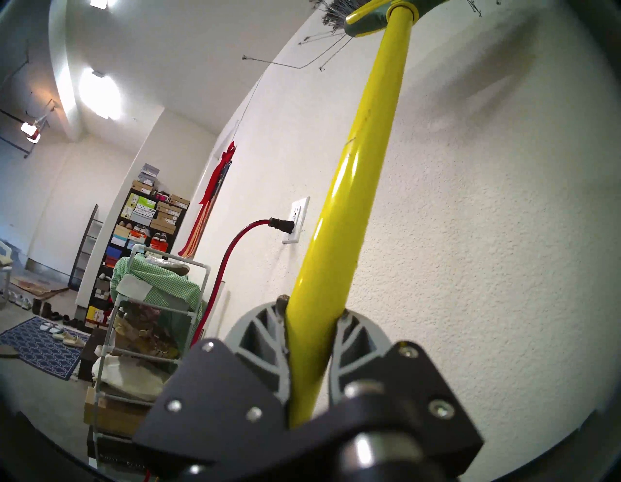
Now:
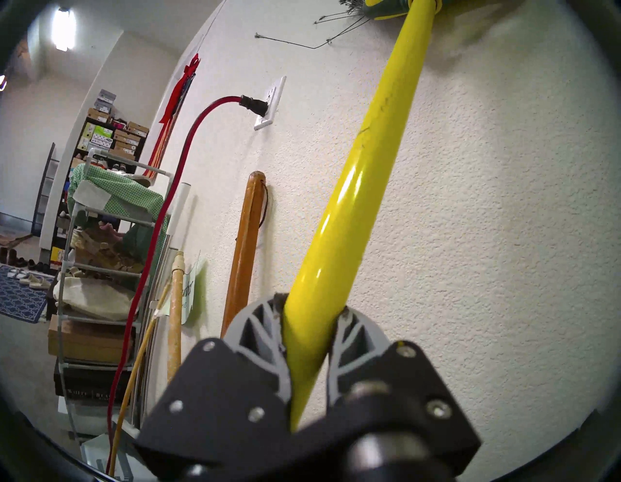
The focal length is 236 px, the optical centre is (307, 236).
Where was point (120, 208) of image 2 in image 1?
[159, 298]
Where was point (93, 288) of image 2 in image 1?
[129, 367]
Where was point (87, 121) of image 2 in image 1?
[131, 191]
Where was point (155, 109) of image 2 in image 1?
[196, 183]
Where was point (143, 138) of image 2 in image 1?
[184, 210]
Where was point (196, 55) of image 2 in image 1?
[232, 143]
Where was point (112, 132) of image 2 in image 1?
[155, 204]
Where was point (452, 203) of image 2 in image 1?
[454, 378]
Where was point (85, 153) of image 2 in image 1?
[129, 221]
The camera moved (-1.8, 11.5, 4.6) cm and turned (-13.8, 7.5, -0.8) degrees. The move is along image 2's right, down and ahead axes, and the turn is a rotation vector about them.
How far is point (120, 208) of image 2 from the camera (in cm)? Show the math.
Match in image 1: (159, 298)
Lens distortion: too large to triangulate
Estimated depth ~ 67.8 cm
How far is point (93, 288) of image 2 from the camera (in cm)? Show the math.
Match in image 1: (129, 367)
Lens distortion: too large to triangulate
Estimated depth ~ 69.1 cm
